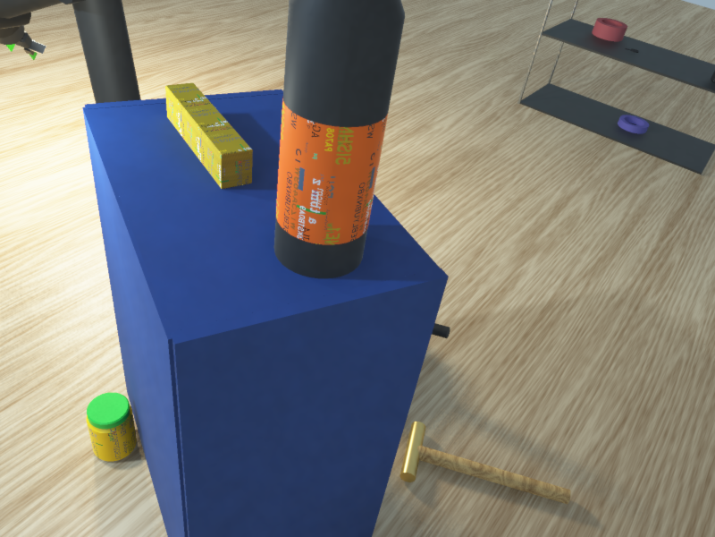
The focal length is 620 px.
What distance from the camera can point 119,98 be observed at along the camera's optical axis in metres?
1.111

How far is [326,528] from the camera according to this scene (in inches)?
32.68

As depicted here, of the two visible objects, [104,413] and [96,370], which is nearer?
[104,413]

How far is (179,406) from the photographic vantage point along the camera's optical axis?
1.765 feet

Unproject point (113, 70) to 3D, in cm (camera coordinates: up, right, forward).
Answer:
(34.9, -42.9, 108.4)

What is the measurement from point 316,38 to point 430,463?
0.822 metres

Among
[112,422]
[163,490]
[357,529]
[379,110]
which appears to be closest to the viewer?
[379,110]

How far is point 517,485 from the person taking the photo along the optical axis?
1.049m

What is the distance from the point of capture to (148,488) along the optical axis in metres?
0.976

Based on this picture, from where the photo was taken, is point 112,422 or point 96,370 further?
point 96,370

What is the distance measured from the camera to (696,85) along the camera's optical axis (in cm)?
201.5

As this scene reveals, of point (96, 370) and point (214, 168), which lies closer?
point (214, 168)

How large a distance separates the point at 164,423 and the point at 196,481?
6.8 centimetres

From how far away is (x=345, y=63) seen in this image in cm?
44.6

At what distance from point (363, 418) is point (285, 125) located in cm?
35.0

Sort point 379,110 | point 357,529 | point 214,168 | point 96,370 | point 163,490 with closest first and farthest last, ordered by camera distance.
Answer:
point 379,110 < point 214,168 < point 163,490 < point 357,529 < point 96,370

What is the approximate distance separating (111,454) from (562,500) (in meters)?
0.750

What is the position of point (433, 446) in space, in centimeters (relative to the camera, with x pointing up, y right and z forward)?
(-32.0, 13.8, 111.1)

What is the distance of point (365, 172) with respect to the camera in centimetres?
51.8

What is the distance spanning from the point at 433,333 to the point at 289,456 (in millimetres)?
532

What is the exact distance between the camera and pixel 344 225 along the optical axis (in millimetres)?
541

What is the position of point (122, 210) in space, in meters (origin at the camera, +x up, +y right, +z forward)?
(0.058, -0.235, 0.615)

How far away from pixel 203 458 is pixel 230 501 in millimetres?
101
